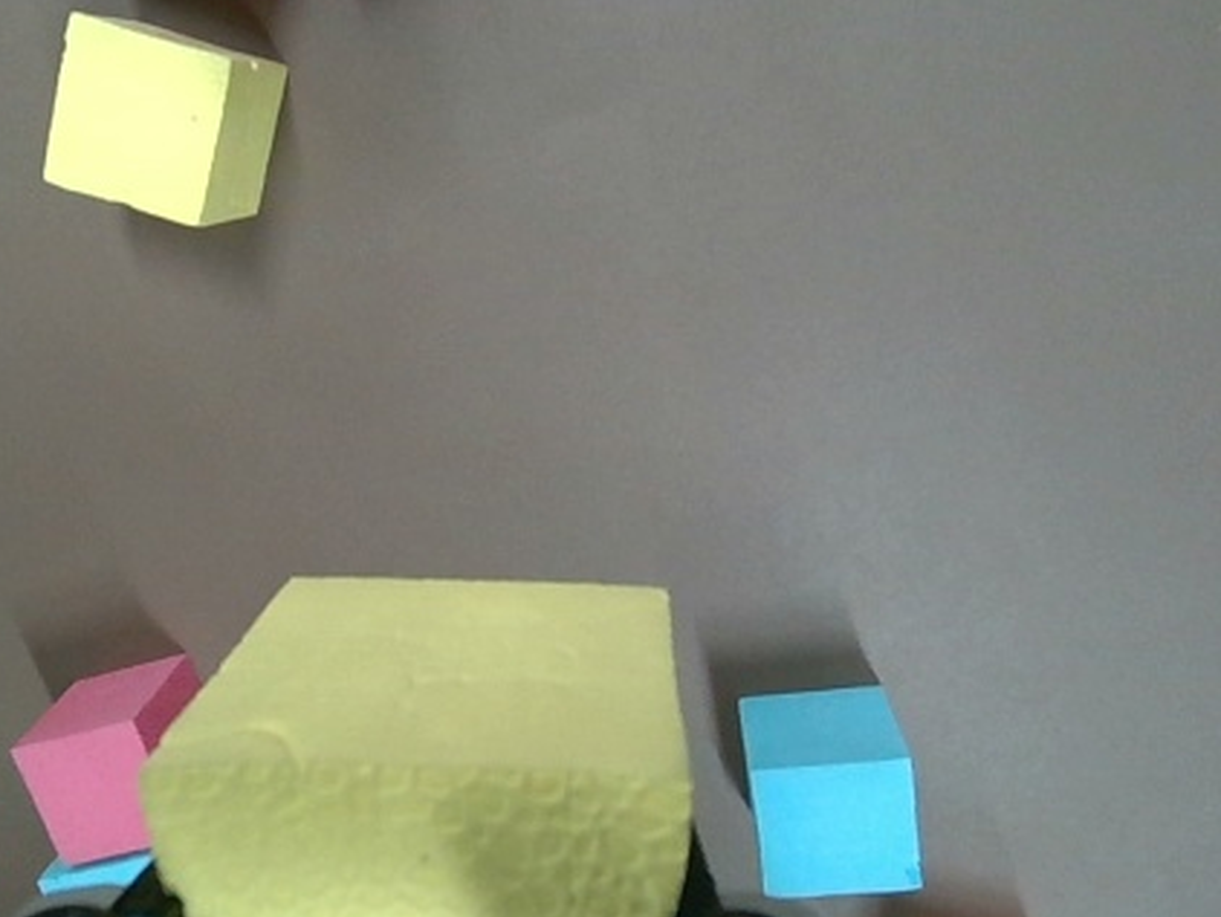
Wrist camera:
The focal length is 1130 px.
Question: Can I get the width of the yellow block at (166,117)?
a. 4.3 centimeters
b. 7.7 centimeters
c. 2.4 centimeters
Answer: b

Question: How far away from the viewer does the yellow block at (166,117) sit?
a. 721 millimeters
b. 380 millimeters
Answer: b

